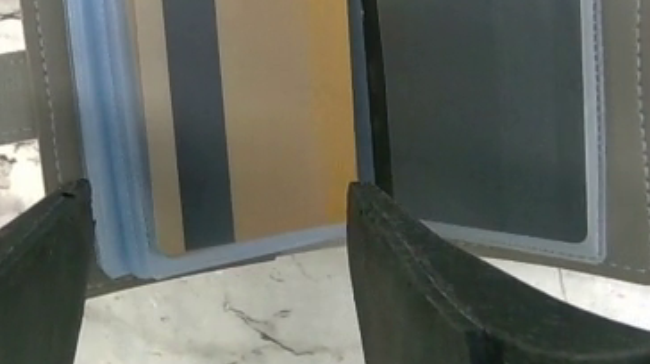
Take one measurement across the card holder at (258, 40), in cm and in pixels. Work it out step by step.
True size ≈ 12.9 cm
Edge pixels: (30, 48), (644, 35)
Size in pixels = sqrt((644 - 30)^2 + (48 - 35)^2) = 614 px
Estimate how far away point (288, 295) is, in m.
0.208
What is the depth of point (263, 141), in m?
0.170
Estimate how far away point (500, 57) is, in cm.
15.5
